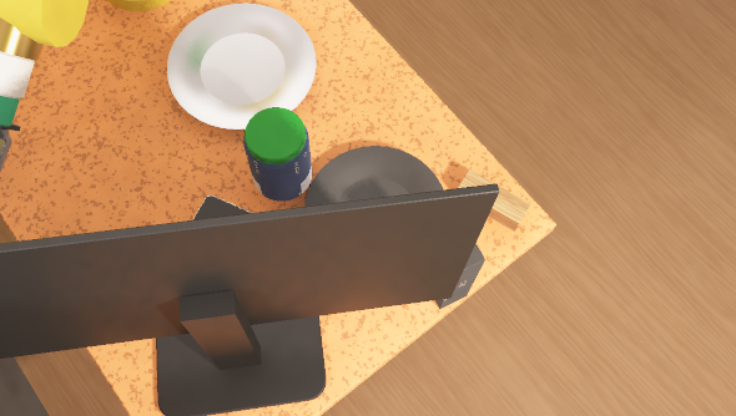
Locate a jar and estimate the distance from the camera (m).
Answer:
[278, 153], 1.018 m

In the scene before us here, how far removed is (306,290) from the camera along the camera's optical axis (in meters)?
0.85

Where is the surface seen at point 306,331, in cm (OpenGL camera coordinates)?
(-8.3, -16.8, -106.1)

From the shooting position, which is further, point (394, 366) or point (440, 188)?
point (394, 366)

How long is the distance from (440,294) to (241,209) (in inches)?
13.51

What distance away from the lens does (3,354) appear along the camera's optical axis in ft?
2.99

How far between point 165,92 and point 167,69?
3.7 cm

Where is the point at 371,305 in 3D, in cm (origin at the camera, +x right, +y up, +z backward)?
(0.4, -11.9, -94.6)

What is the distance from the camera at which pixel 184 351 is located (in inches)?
41.23

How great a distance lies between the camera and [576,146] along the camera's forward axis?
6.278 feet

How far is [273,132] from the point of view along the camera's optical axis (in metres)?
1.03

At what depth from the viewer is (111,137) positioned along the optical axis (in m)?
1.17

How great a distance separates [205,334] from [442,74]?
1283 mm

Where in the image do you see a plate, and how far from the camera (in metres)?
(240, 64), 1.223 metres

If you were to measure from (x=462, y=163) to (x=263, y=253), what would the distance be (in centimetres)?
52.8

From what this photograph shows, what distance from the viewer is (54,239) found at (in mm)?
627

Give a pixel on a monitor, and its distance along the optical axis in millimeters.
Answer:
(201, 279), 759 millimeters

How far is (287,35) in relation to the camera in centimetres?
123.7
